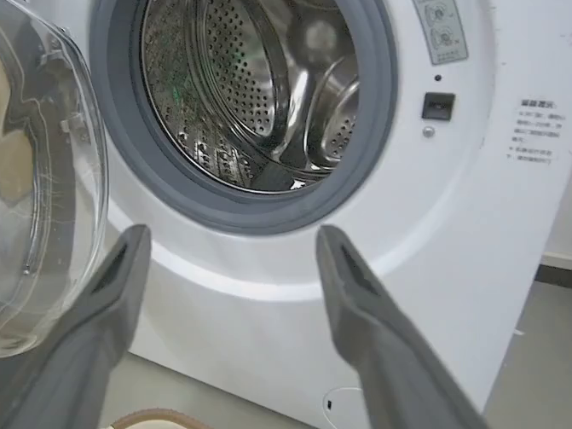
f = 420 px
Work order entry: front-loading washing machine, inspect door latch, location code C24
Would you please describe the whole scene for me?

A white front-loading washing machine stands on a grey floor with its clear round door swung open to the left, showing a shiny perforated metal drum inside. Two grey gripper fingers reach in from the bottom of the view, and part of a round, light-coloured object with a brown rim shows at the bottom edge.

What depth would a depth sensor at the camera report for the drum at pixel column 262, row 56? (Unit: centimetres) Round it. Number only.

77

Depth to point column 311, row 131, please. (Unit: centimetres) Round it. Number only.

80

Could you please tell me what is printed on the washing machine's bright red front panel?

The front panel is white, not red.

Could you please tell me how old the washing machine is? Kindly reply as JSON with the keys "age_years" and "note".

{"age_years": null, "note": "The machine's age can't be told from this photo."}

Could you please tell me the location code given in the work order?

The location code is C24.

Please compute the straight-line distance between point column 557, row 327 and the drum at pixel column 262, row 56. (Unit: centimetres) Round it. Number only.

72

